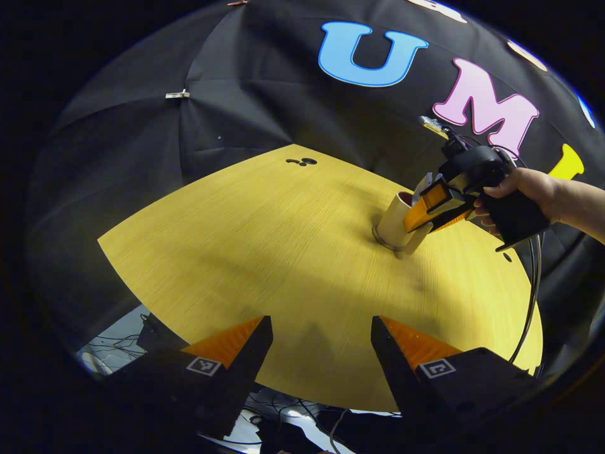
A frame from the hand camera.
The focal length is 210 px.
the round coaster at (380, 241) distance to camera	387mm.
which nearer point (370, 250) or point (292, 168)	Point (370, 250).
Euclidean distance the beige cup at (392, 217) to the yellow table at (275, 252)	230mm.
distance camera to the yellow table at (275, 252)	316mm.
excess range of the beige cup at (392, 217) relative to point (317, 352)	162mm.
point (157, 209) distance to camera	328mm.
